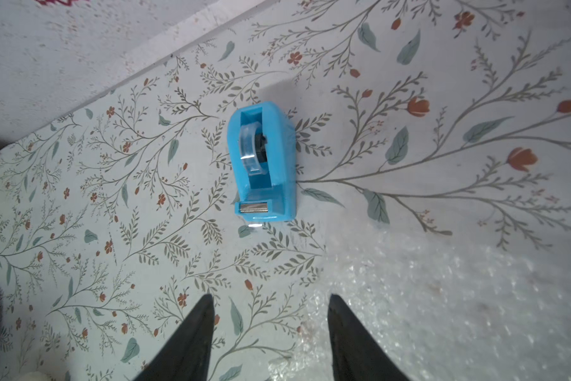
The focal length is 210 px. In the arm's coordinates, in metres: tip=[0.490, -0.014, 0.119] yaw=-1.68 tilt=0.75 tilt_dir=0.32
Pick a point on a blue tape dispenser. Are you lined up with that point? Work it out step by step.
Blue tape dispenser: at (261, 139)
Where the gripper would land if lowered straight down: (314, 272)
Error right in the image ≈ -0.034 m
Error up in the image ≈ 0.105 m
Image right, in the arm's axes = (cos(yaw), sin(yaw)) = (cos(-1.68), sin(-1.68)) = (-0.109, -0.994)
Image up, in the arm's axes = (-sin(yaw), cos(yaw)) = (0.994, -0.109)
Move = error right × image right + error up × image up = -0.034 × (-0.109, -0.994) + 0.105 × (0.994, -0.109) = (0.108, 0.022) m
New position = tip + move = (0.490, -0.014) + (0.108, 0.022) = (0.598, 0.008) m
Length of the move = √(0.108² + 0.022²) = 0.110 m
Lined up (within 0.02 m)? 0.110 ≥ 0.02, so no
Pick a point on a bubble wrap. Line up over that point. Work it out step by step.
Bubble wrap: at (470, 312)
Where the gripper would land if lowered straight down: (314, 272)
Error right in the image ≈ 0.108 m
Error up in the image ≈ -0.017 m
Image right, in the arm's axes = (cos(yaw), sin(yaw)) = (cos(-1.68), sin(-1.68)) = (-0.109, -0.994)
Image up, in the arm's axes = (-sin(yaw), cos(yaw)) = (0.994, -0.109)
Move = error right × image right + error up × image up = 0.108 × (-0.109, -0.994) + (-0.017) × (0.994, -0.109) = (-0.029, -0.105) m
New position = tip + move = (0.490, -0.014) + (-0.029, -0.105) = (0.461, -0.119) m
Length of the move = √((-0.029)² + (-0.105)²) = 0.109 m
Lined up before moving (within 0.02 m)? 0.109 ≥ 0.02, so no
